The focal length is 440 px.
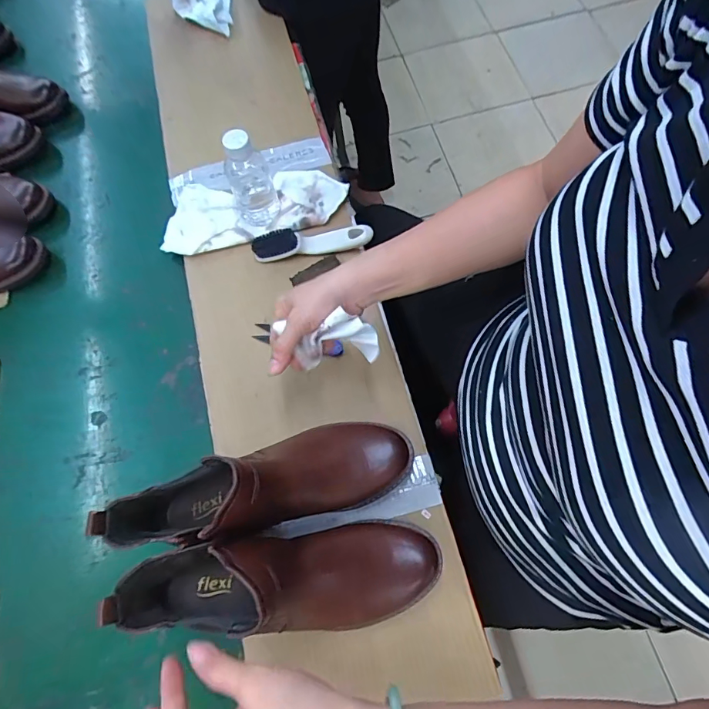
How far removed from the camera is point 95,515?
13.61 inches

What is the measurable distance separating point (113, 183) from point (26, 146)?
5.65 inches

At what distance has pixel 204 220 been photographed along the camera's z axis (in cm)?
64.2

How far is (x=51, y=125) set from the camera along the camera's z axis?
77.2 cm

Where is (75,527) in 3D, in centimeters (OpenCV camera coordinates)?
(-34.5, 21.4, 54.5)

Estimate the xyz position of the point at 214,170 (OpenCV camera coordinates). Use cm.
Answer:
(-21.1, -27.8, 66.6)

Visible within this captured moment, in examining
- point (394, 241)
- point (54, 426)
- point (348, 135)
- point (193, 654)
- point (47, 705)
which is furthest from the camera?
point (348, 135)

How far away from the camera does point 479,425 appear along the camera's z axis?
395 mm

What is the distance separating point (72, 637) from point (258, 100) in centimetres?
85.6

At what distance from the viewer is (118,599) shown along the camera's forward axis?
0.337 meters

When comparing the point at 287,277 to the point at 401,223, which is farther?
the point at 401,223

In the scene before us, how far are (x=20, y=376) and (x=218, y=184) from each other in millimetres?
395

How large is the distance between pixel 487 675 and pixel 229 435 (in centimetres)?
37.4

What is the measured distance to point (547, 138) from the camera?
1647 millimetres

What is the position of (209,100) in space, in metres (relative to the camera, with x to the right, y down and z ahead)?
(-0.260, -0.454, 0.788)

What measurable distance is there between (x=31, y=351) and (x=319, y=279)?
0.481m

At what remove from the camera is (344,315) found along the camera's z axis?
1.368ft

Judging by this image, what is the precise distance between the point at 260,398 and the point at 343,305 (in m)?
0.187

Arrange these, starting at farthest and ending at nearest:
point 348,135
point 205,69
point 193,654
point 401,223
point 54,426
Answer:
1. point 348,135
2. point 205,69
3. point 401,223
4. point 54,426
5. point 193,654

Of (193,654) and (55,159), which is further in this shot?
(55,159)

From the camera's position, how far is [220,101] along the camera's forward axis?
31.05 inches

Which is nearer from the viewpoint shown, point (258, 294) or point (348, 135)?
point (258, 294)

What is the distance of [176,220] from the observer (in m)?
0.642
